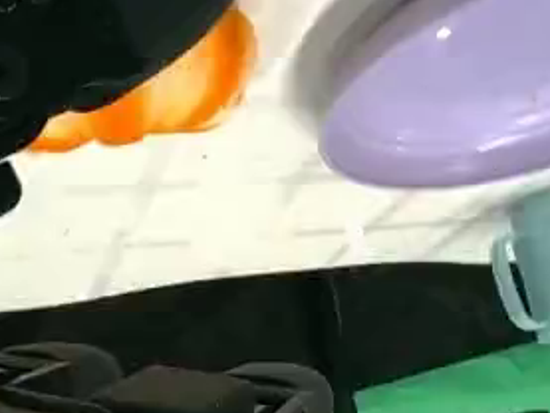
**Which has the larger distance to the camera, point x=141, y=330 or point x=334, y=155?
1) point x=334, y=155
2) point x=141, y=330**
2) point x=141, y=330

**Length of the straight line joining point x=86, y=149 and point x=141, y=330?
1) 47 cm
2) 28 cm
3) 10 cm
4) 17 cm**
1) 47 cm

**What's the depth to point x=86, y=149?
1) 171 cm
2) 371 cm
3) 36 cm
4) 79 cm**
3) 36 cm

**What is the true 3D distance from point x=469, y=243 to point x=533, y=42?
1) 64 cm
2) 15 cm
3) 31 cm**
3) 31 cm

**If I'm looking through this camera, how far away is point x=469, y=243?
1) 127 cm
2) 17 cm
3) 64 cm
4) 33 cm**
3) 64 cm

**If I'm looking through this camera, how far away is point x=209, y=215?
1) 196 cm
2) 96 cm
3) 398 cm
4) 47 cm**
4) 47 cm

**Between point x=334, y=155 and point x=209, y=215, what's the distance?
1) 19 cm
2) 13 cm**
2) 13 cm

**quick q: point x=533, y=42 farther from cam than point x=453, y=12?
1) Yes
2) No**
1) Yes

